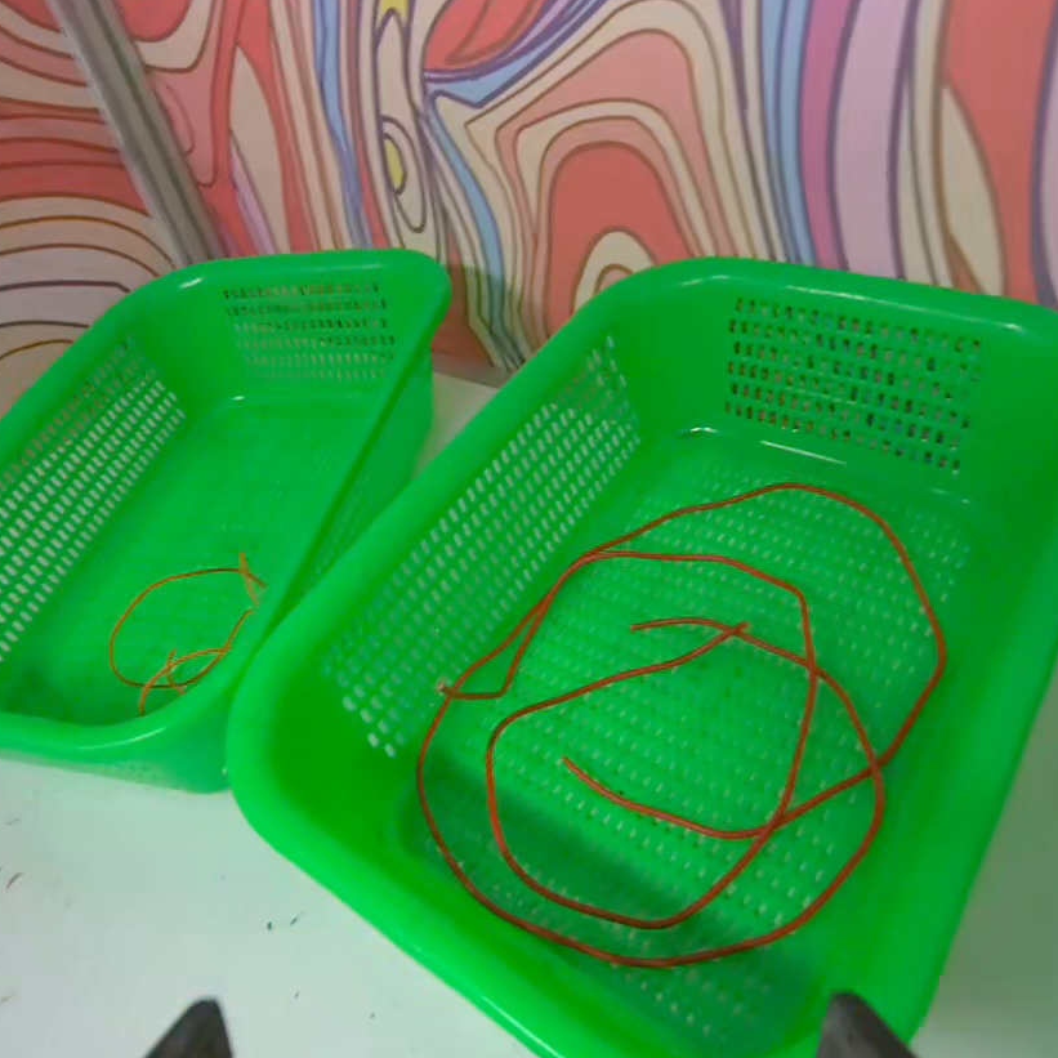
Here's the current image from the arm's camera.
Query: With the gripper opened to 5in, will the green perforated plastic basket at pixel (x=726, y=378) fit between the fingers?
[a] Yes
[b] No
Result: b
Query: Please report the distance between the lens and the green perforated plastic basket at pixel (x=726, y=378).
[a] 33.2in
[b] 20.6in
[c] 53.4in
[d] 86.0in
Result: b
